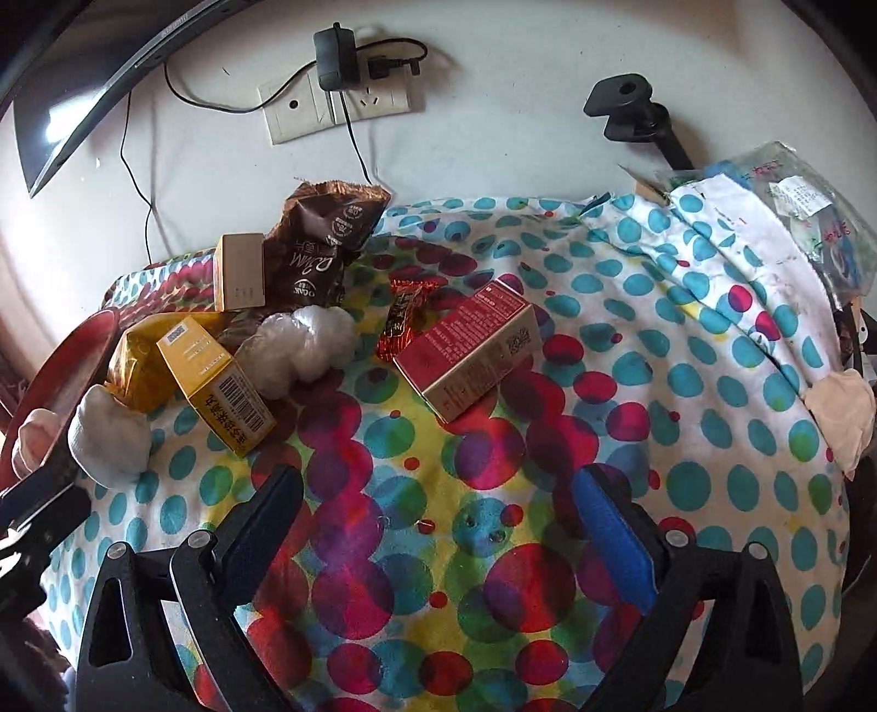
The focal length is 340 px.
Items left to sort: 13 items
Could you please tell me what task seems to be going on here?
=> The gripper seems to be picking up or tidying small boxes, wrappers and crumpled items on a cloth-covered surface.
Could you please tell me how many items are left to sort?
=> There are 13 items left to sort.
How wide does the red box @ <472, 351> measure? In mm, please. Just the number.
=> 38
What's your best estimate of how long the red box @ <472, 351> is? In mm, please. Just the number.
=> 62
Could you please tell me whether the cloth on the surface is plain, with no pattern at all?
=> No, the cloth is covered in colourful dots.
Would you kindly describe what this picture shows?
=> A two-fingered black gripper with blue pads faces a dotted cloth scattered with small boxes, wrappers and crumpled white wads, with a power outlet and a plugged-in adapter on the wall behind.
